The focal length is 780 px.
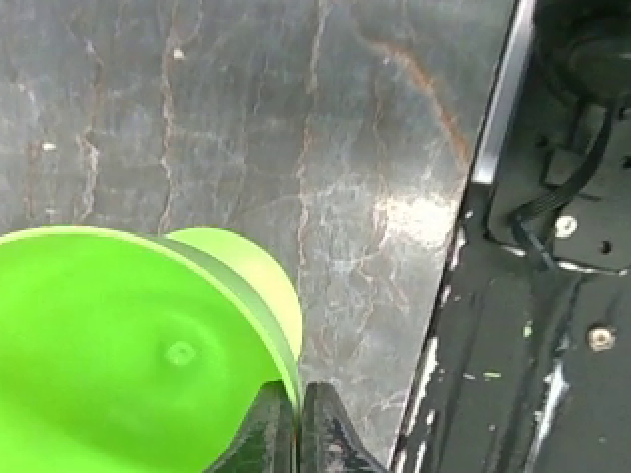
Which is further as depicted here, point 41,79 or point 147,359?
point 41,79

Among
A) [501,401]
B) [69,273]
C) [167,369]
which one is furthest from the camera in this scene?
[501,401]

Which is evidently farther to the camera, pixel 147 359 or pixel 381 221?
pixel 381 221

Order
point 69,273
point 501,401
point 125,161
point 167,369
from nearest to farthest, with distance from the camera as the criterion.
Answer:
point 69,273, point 167,369, point 501,401, point 125,161

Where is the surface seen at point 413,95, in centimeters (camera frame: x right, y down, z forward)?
(4.7, -6.7, 38.0)

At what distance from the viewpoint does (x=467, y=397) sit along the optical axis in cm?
36.5

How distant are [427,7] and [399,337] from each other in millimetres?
159

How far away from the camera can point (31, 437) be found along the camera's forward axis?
0.168 m

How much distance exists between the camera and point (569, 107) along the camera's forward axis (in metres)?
0.362

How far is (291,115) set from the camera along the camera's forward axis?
38.4 centimetres

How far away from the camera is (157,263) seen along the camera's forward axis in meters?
0.172

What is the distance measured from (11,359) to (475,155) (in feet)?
0.863

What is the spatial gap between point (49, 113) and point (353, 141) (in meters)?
0.152

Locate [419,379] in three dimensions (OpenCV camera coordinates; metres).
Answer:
(0.049, 0.068, 0.368)

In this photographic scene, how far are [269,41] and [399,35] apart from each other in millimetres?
63

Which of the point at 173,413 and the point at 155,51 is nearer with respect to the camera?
the point at 173,413

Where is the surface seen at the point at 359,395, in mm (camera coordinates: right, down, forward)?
(21, 76, 370)

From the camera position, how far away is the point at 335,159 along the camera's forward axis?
1.248 feet

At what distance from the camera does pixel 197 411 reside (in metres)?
0.185

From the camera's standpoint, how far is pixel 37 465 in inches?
6.55

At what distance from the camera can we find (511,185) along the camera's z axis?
14.35 inches

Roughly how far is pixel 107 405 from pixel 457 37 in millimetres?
268

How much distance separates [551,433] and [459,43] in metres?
0.190
